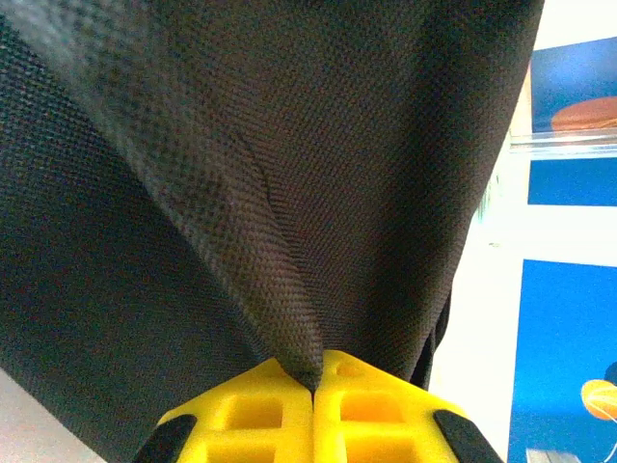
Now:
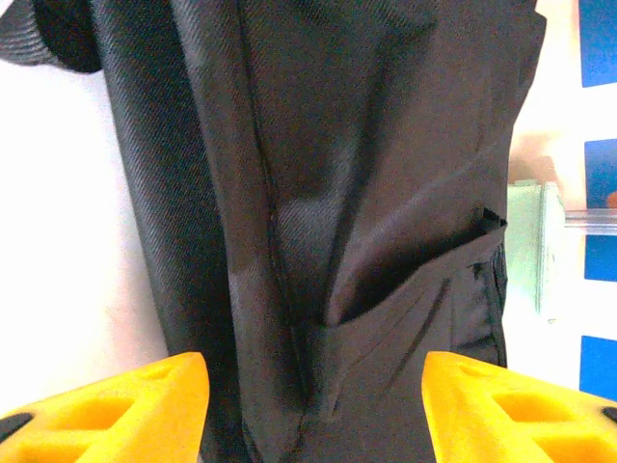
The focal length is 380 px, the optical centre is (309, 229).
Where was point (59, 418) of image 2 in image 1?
on the gripper
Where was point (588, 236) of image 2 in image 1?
[532, 162]
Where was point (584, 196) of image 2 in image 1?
[529, 119]
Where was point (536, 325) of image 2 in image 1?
[478, 246]
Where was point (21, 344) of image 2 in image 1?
out of view
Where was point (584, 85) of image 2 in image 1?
out of view
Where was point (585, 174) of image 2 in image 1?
[530, 92]
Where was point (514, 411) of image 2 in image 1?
on the gripper
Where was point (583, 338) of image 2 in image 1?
[525, 262]
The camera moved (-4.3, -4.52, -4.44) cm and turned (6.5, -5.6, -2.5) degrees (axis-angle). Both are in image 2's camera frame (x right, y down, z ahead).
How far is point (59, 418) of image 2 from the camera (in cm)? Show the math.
Match in image 1: it moves with the camera, so can't triangulate
Depth by eye ~ 6.4 cm
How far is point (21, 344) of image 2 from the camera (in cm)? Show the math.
Match in image 1: out of view, so can't triangulate
Depth by eye ~ 12.3 cm
